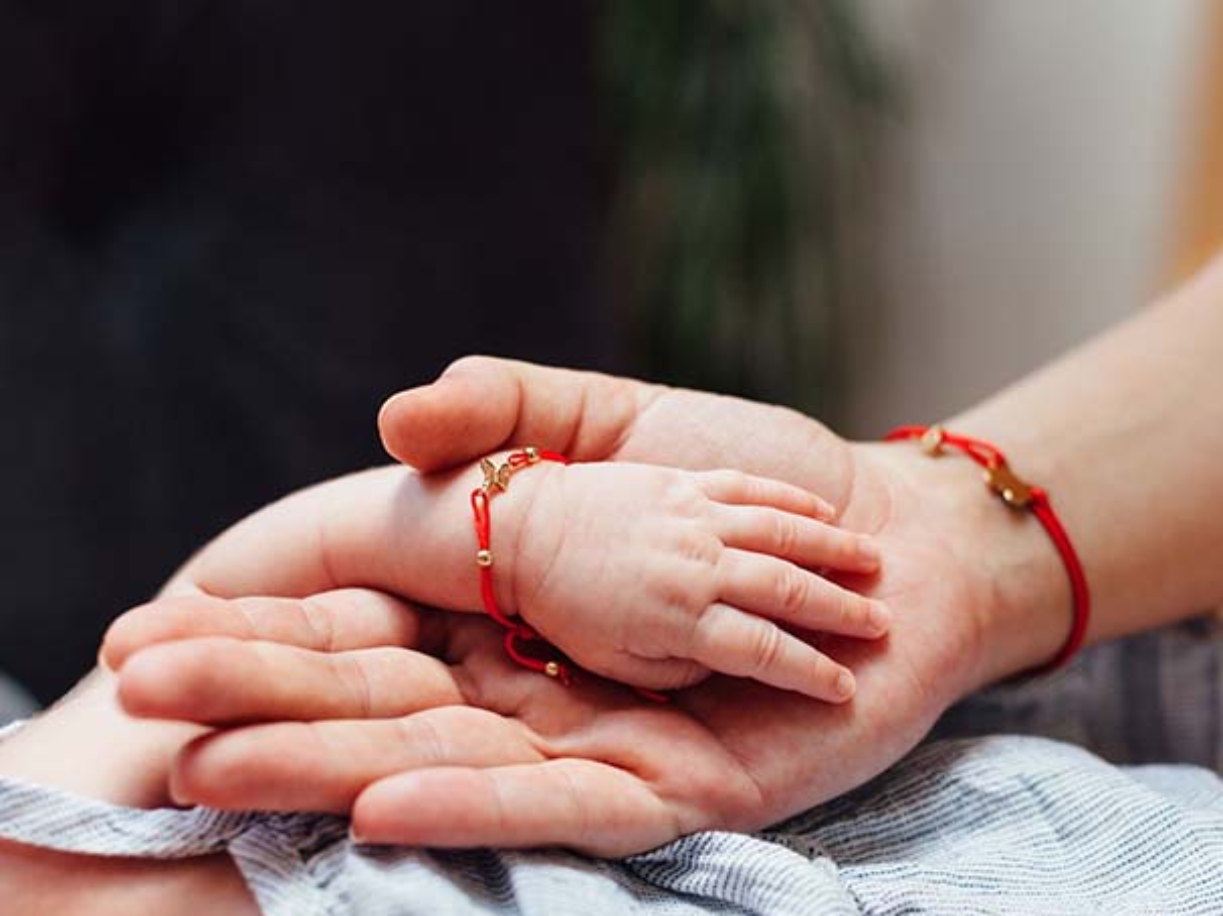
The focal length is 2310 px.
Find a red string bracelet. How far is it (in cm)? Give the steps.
Pixel: (489, 559)
Endpoints: (487, 459), (564, 684)
Apparent span = √((564 − 487)² + (684 − 459)²) = 238 px
Actual span ≈ 4.1 cm
Distance from the camera = focal length × actual span ÷ apparent span = 2310 × 4.1 ÷ 238 = 39.8 cm
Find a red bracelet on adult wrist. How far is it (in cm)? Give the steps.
Pixel: (1018, 501)
Endpoints: (939, 426), (1088, 626)
Apparent span = √((1088 − 939)² + (626 − 426)²) = 249 px
Actual span ≈ 4.9 cm
Distance from the camera = focal length × actual span ÷ apparent span = 2310 × 4.9 ÷ 249 = 45.5 cm
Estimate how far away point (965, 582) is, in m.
0.43
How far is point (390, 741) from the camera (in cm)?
36.9
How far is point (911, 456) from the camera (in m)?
0.46
